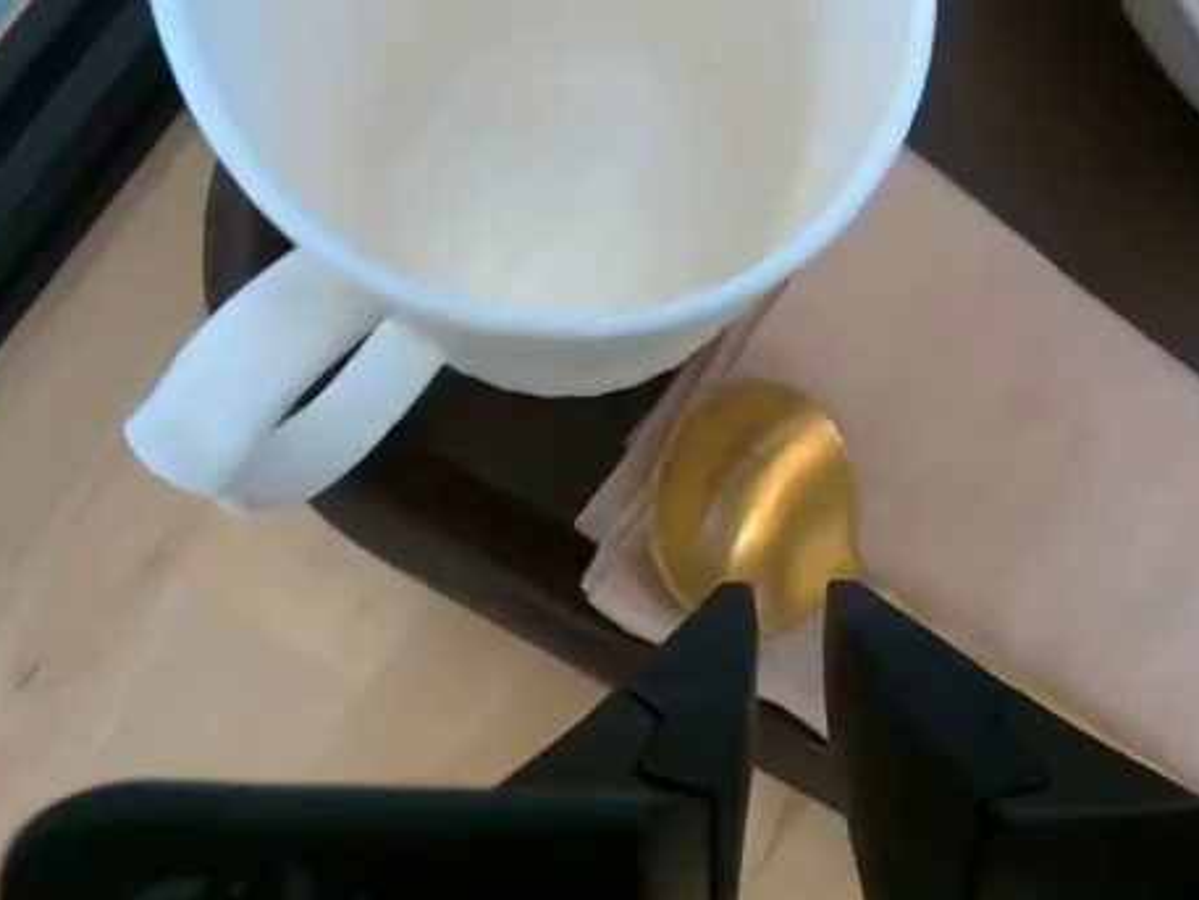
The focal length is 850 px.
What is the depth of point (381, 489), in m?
0.167
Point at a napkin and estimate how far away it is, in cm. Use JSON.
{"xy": [1126, 549], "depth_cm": 19.7}
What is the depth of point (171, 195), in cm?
17.0
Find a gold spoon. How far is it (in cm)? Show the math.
Pixel: (759, 494)
Opposite edges: (657, 507), (856, 507)
Apparent size = 856 - 657 = 199 px
Actual size: about 4.0 cm
Distance from the camera = focal length * actual size / apparent size = 850 * 4.0 / 199 = 17.1 cm
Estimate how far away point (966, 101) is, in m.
0.197
